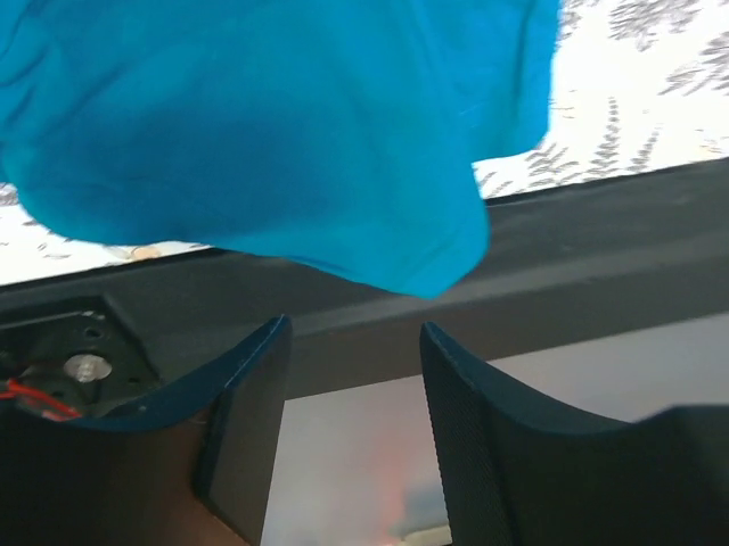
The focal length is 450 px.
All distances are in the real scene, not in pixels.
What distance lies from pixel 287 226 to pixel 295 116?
0.149 feet

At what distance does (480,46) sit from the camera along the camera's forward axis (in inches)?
5.58

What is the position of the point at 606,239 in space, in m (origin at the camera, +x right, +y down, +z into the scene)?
(0.123, -0.018, 0.217)

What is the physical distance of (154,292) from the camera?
20.0cm

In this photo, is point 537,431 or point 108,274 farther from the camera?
point 108,274

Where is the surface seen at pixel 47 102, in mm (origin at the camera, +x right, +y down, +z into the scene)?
(-94, -53, 135)

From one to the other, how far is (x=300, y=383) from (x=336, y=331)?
50 millimetres

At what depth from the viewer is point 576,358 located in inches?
11.45

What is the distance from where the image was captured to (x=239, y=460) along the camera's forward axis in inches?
3.46

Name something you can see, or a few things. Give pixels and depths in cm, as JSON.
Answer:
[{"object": "table", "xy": [638, 102], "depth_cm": 16.6}, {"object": "teal-blue shirt", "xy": [343, 149], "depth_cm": 15.9}]

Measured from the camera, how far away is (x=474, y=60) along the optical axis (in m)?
0.14

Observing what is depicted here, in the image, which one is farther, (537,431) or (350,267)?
(350,267)

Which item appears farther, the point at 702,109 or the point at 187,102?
the point at 702,109

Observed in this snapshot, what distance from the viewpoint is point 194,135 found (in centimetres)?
14.8

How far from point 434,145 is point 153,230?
110 mm

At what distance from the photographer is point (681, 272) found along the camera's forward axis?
0.24 meters

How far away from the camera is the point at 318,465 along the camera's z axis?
34.7cm

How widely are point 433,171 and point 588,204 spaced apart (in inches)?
3.22
